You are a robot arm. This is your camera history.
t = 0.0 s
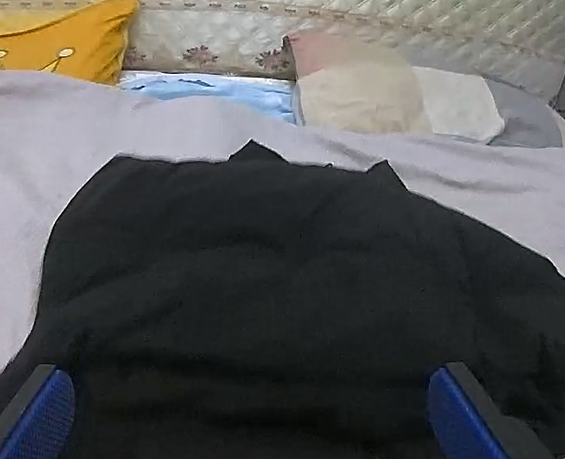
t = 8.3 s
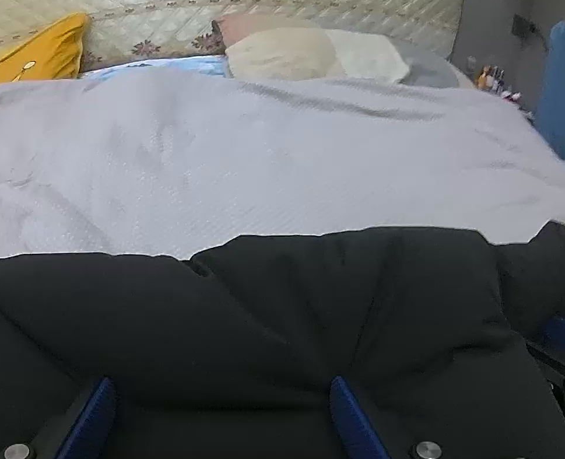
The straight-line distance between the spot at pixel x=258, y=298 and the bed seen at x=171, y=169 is 29.5 centimetres.
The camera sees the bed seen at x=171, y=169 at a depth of 38.3 centimetres.
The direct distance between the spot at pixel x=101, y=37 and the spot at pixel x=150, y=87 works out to 48.7 centimetres.
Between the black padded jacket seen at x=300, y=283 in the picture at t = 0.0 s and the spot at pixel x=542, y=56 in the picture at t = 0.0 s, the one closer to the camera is the black padded jacket seen at x=300, y=283 in the picture at t = 0.0 s.
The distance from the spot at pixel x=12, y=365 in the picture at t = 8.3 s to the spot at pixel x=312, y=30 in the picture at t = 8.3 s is 85.8 centimetres.
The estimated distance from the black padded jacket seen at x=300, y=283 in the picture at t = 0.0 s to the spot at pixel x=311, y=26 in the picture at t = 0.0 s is 90.2 centimetres.
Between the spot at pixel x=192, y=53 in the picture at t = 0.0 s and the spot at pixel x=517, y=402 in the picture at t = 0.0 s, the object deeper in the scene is the spot at pixel x=192, y=53 in the picture at t = 0.0 s.
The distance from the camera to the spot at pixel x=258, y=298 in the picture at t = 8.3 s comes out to 12.6 centimetres.
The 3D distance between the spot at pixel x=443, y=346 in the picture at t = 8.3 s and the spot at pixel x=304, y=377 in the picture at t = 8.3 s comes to 5.7 centimetres.
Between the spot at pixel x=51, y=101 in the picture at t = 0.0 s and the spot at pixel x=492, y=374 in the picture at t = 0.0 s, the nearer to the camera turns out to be the spot at pixel x=492, y=374 in the picture at t = 0.0 s.
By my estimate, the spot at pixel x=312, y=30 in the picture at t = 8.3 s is 75.4 centimetres from the camera.
